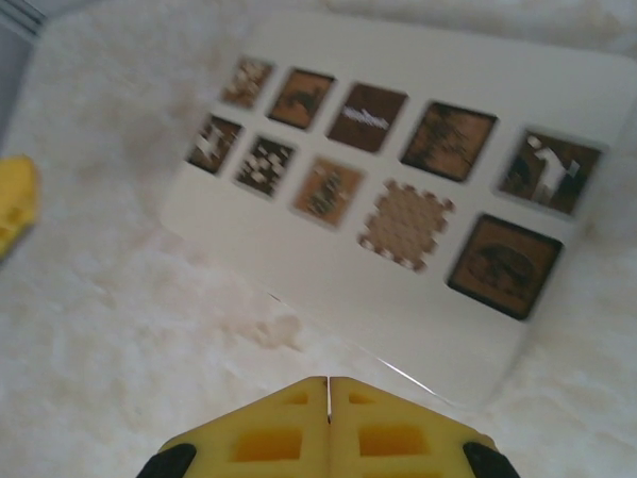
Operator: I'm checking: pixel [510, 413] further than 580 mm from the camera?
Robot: no
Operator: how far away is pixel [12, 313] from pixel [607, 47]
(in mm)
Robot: 629 mm
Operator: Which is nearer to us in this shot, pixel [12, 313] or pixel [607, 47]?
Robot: It looks like pixel [607, 47] is nearer.
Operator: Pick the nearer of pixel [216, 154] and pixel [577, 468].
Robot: Pixel [577, 468] sits closer.
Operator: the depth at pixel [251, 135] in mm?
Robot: Close to 277 mm.
